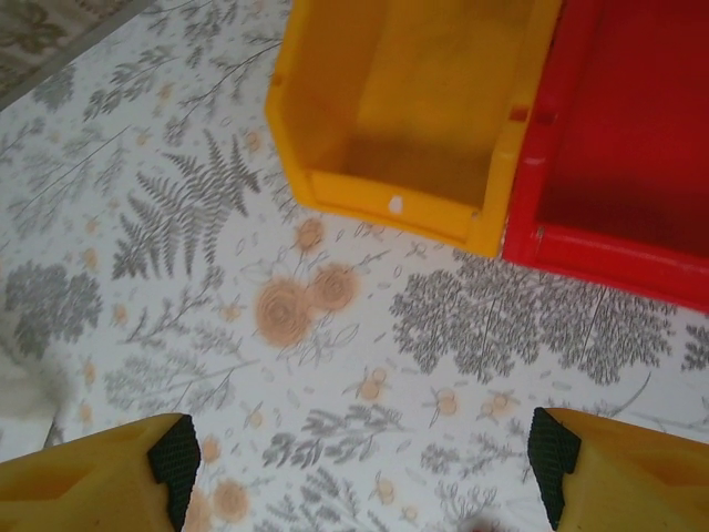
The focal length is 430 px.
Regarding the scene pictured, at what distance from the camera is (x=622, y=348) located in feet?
0.718

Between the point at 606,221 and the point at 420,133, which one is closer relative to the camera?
the point at 606,221

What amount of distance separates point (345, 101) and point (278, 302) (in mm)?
136

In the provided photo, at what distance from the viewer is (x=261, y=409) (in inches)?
11.73

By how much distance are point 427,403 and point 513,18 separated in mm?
226

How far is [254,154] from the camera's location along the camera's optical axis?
11.97 inches

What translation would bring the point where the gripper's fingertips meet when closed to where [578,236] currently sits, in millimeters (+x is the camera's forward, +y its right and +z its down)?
(93, 95, -48)

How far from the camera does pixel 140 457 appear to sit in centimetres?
7.1

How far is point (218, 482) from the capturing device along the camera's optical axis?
31.1 cm

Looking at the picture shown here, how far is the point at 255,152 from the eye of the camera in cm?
30.4

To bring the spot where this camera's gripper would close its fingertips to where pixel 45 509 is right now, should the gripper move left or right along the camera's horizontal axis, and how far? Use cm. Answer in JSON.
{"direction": "left", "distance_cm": 4.3}

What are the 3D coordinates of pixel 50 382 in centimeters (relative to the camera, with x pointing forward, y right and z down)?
(38.0, -27.3, 10.4)

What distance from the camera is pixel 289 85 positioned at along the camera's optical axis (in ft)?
0.681

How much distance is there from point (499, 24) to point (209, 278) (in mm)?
249

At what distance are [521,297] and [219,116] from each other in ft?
0.794

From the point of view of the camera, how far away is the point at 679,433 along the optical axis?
0.209 metres

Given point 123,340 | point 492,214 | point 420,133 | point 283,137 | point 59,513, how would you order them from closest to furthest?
point 59,513 < point 492,214 < point 283,137 < point 420,133 < point 123,340

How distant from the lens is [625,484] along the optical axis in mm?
62

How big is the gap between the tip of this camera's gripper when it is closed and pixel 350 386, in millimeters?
185

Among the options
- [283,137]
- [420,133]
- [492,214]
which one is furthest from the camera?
[420,133]

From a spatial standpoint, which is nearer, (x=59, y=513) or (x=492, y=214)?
(x=59, y=513)

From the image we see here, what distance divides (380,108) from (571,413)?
0.224 meters

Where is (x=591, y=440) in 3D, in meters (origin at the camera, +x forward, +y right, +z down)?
(0.073, 0.040, 0.030)

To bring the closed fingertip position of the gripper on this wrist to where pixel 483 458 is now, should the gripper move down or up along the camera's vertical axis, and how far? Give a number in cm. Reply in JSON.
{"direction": "down", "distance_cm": 7.3}

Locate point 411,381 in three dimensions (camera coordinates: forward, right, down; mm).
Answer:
(259, 32, 70)

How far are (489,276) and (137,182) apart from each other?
0.919ft

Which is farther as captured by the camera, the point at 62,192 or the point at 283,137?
the point at 62,192
